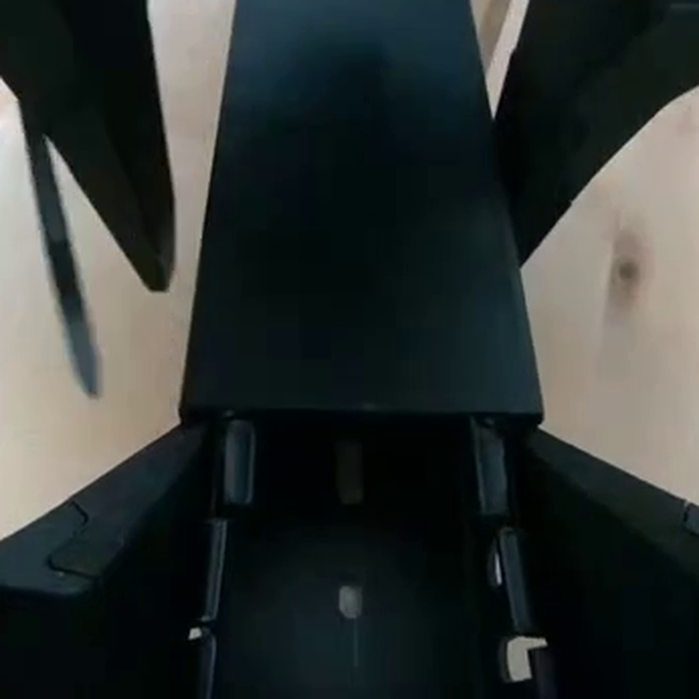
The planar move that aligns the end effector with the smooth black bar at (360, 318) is 2 millimetres left and 26 millimetres up.
